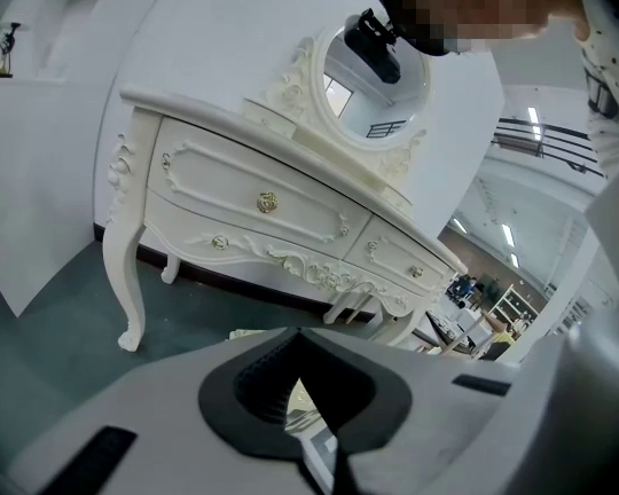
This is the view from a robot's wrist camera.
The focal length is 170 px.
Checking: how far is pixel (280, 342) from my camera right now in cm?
9.0 cm
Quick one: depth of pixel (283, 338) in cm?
9.4 cm
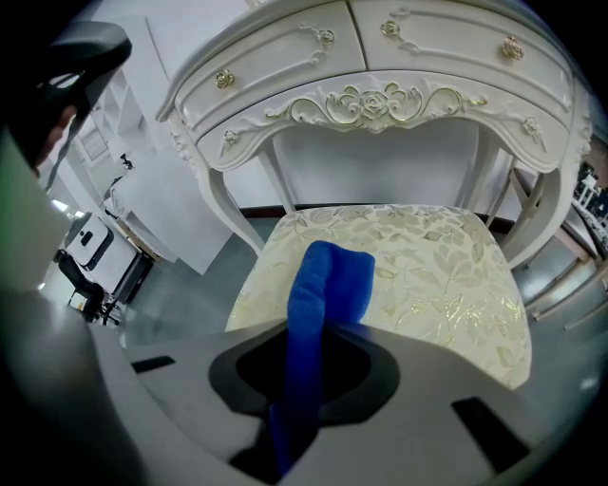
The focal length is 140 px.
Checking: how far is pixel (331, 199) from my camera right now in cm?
76.8 cm
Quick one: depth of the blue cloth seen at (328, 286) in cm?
10.5 cm
